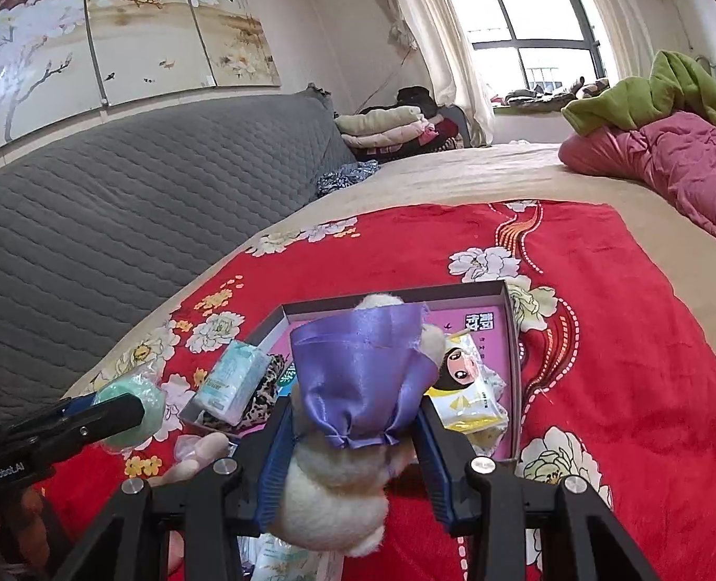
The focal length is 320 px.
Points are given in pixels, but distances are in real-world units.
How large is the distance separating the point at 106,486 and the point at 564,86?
3658 millimetres

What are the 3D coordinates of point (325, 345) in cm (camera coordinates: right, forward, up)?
(-1.0, 10.0, -1.7)

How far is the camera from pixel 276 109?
1.309 meters

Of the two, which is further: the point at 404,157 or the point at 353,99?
the point at 353,99

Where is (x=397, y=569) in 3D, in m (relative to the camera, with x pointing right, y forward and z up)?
(0.024, 0.135, -0.163)

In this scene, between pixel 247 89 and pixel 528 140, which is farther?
pixel 528 140

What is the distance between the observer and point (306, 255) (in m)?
0.647

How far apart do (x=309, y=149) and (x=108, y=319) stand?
1.195 m

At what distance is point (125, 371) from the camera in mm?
425

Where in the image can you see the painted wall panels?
(113, 40)

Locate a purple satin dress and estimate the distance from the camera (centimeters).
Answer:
(359,390), 9.3 centimeters

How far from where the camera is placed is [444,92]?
217.7cm

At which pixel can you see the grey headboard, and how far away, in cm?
(123, 217), 64.8 cm

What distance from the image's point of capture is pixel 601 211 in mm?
444

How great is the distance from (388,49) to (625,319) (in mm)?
2913

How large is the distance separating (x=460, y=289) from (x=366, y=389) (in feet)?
0.941

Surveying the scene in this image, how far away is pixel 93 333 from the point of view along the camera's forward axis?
1.753ft

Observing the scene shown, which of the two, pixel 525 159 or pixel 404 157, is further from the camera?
pixel 404 157

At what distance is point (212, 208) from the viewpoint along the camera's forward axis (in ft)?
2.994

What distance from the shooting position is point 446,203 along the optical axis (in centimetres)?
74.3
